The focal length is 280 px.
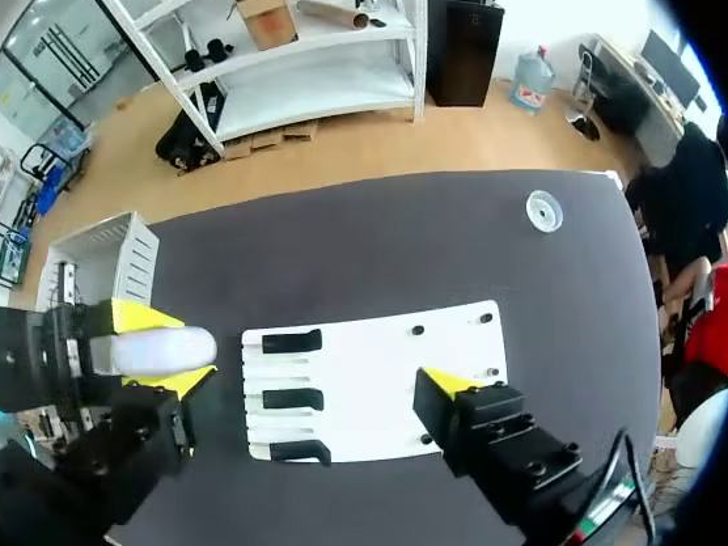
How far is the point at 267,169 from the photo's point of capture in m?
1.310

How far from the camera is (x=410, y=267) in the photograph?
32.0cm

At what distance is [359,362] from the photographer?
0.930 feet

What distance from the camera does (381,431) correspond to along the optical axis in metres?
0.259

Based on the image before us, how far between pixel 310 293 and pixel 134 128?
281.8 cm

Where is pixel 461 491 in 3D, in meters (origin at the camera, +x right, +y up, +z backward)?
(0.125, -0.250, -0.232)

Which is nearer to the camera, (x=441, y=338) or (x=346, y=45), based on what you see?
(x=441, y=338)

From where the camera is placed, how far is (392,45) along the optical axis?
127.5cm

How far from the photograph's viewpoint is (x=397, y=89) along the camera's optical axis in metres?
1.243

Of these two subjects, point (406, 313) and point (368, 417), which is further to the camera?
point (406, 313)

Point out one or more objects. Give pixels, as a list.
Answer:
- case [160, 350]
- small clear dish [541, 208]

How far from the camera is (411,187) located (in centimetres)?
35.4

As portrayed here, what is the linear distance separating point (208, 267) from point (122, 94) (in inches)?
146.41

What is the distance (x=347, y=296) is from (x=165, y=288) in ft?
0.886

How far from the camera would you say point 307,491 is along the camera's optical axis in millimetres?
241

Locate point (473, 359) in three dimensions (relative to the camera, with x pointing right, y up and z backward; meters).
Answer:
(0.122, -0.093, -0.277)

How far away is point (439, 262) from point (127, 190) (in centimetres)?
217.0
